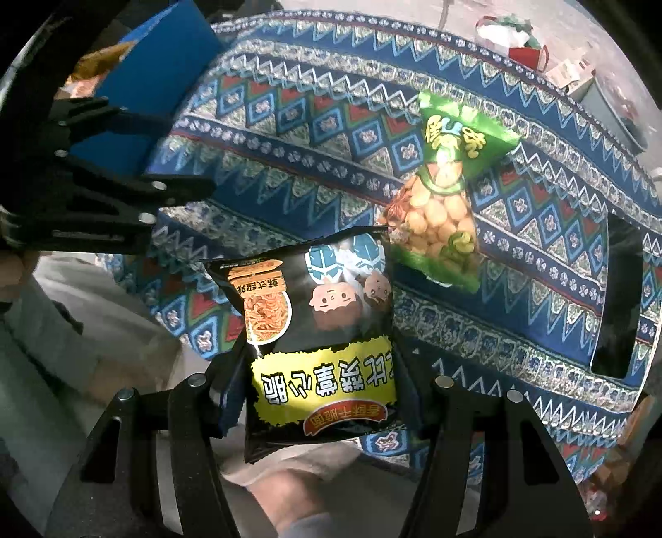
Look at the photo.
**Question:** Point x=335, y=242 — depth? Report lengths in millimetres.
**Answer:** That's 108 millimetres.

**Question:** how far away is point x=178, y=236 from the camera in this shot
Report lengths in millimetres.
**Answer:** It's roughly 214 millimetres from the lens.

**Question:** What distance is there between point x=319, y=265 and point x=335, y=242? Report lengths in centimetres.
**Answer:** Around 1.3 centimetres.

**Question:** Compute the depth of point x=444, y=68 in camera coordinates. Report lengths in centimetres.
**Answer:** Point x=444, y=68 sits about 18.0 centimetres away.

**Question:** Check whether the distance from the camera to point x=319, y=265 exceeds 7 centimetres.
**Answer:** yes

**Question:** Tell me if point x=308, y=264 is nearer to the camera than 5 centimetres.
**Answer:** no

